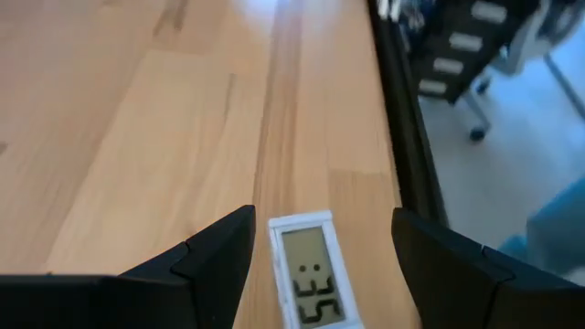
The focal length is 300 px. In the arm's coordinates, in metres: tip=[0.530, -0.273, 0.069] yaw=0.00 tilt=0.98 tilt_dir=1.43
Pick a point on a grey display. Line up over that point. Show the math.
Grey display: at (309, 273)
Spot straight below the gripper: (296, 258)
Offset right in the picture ≈ 0.006 m
Offset up in the picture ≈ -0.007 m
Picture right, in the arm's axes = (cos(yaw), sin(yaw)) = (cos(0.00), sin(0.00)) = (1.000, 0.000)
Picture up, in the arm's axes = (-sin(yaw), cos(yaw)) = (0.000, 1.000)
Move = offset right · picture right + offset up · picture up = 0.006 · (1.000, 0.000) + (-0.007) · (0.000, 1.000) = (0.006, -0.007) m
New position = tip + move = (0.530, -0.273) + (0.006, -0.007) = (0.536, -0.280) m
Length of the move = √(0.006² + (-0.007)²) = 0.009 m
Lined up before moving (within 0.02 m)? 0.009 < 0.02, so yes
